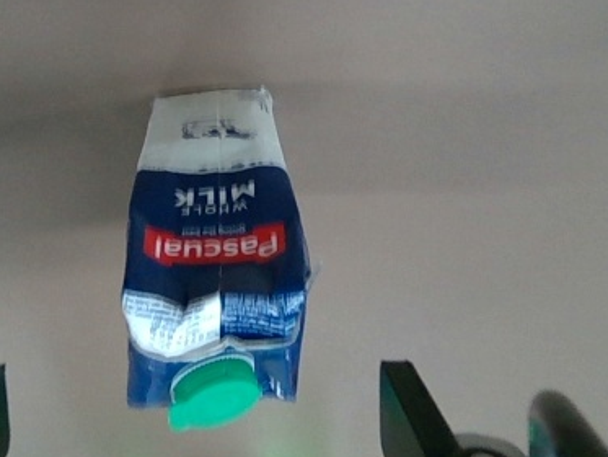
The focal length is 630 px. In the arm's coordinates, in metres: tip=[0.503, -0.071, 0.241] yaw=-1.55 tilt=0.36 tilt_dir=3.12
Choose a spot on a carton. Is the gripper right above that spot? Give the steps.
Carton: pixel (217, 257)
Going straight down, the gripper lands at: (217, 54)
Error right in the image ≈ 0.004 m
Error up in the image ≈ -0.018 m
Image right, in the arm's axes = (cos(yaw), sin(yaw)) = (cos(-1.55), sin(-1.55)) = (0.021, -1.000)
Image up, in the arm's axes = (-sin(yaw), cos(yaw)) = (1.000, 0.021)
Move = error right * image right + error up * image up = 0.004 * (0.021, -1.000) + (-0.018) * (1.000, 0.021) = (-0.018, -0.004) m
Target = tip + move = (0.503, -0.071) + (-0.018, -0.004) = (0.485, -0.075) m
Length of the move = sqrt((-0.018)^2 + (-0.004)^2) = 0.018 m
Lined up (within 0.02 m)? 0.018 < 0.02, so yes
